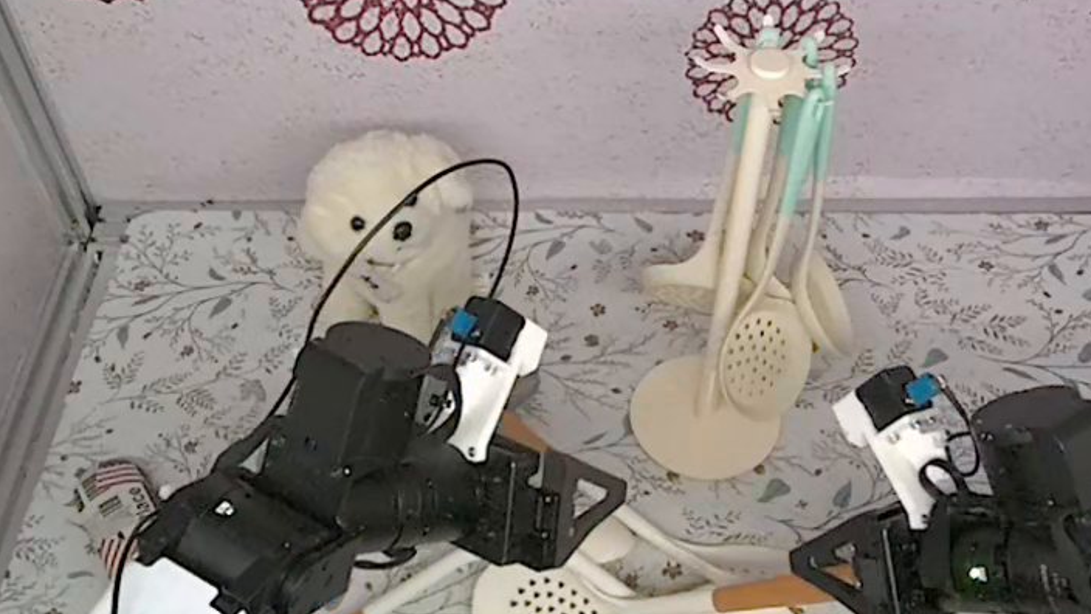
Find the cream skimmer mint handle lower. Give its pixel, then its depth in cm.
(828, 304), 101.5 cm
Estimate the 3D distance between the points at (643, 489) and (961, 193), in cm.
53.4
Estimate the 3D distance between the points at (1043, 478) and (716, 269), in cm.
38.3
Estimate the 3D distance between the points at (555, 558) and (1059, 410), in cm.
27.9
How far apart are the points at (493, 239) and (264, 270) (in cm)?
23.9
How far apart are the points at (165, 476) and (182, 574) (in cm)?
54.7
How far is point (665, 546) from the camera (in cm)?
95.3
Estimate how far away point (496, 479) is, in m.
0.654
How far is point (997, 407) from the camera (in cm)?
59.9
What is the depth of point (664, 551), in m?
0.955
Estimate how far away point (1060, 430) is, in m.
0.555
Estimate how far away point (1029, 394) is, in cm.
59.9
